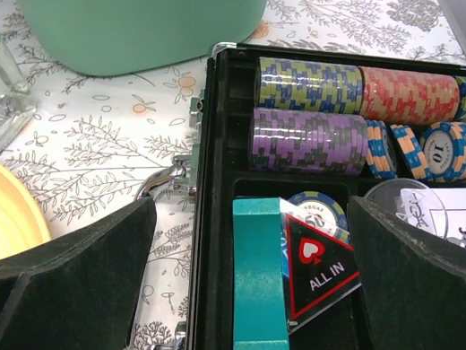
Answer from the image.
Input: Picture-wise, is the poker chip case at [336, 341] up or down from the yellow plate at [5, 220]?
A: up
B: down
Output: B
Input: Would a person carrying the poker chip case at [336, 341] over to the yellow plate at [5, 220] have to move it toward the right or the left side of the photo?
A: left
B: right
Output: A
